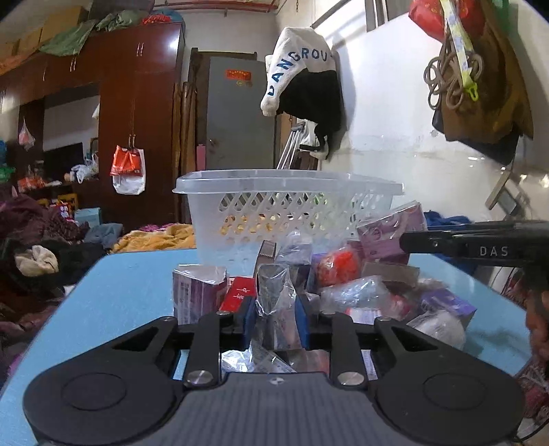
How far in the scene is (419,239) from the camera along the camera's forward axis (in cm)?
16.6

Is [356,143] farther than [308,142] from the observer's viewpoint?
No

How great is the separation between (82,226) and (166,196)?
1.132 metres

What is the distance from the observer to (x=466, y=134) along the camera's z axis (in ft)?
1.425

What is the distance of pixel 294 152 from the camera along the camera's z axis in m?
1.908

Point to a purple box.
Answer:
(197, 292)

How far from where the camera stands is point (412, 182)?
0.891 meters

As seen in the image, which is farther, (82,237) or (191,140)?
(191,140)

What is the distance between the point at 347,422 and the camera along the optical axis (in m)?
0.044

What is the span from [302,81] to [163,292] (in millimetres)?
1332

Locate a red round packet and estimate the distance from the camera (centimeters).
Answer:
(338, 266), 22.1 centimeters

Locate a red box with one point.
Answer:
(238, 297)

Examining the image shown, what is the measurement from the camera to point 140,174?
82.38 inches

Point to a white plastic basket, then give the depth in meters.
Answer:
(288,209), 0.279 meters

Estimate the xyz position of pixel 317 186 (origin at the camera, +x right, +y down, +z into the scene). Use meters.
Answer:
(0.046, -0.062, 0.268)

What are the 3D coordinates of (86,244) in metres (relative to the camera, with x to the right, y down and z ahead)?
(-0.905, 0.004, 0.994)

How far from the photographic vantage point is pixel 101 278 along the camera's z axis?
0.302m

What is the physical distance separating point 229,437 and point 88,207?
278.3 centimetres

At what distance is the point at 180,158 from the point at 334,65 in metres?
1.819

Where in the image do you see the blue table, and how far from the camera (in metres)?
[124, 295], 0.269 metres

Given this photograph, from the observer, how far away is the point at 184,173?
253.0cm

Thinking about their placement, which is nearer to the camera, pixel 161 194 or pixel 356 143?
pixel 356 143
